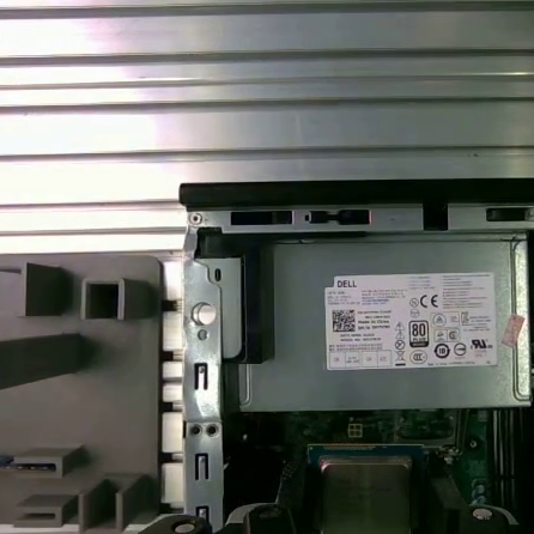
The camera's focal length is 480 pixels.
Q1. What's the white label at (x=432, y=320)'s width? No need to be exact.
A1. 4 centimetres

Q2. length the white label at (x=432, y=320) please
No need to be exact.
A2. 8 centimetres

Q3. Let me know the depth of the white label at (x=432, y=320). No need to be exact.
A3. 22 centimetres

